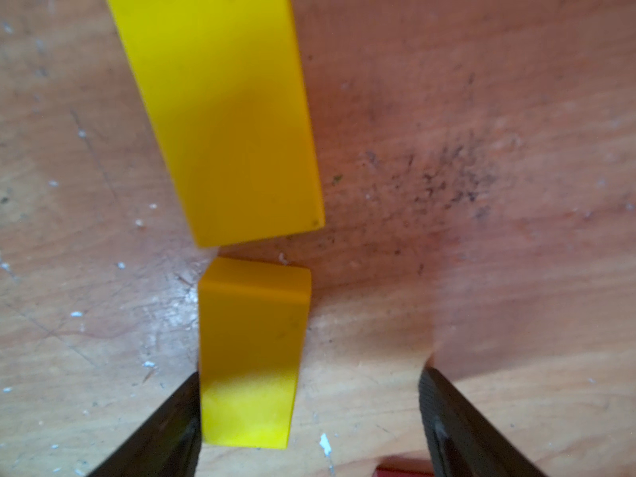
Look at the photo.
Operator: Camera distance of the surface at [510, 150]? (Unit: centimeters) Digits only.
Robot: 7.0
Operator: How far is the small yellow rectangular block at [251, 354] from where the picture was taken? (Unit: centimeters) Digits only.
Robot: 7.3
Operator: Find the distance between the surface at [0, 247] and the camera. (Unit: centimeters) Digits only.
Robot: 7.8
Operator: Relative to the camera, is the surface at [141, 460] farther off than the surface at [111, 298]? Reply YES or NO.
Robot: NO
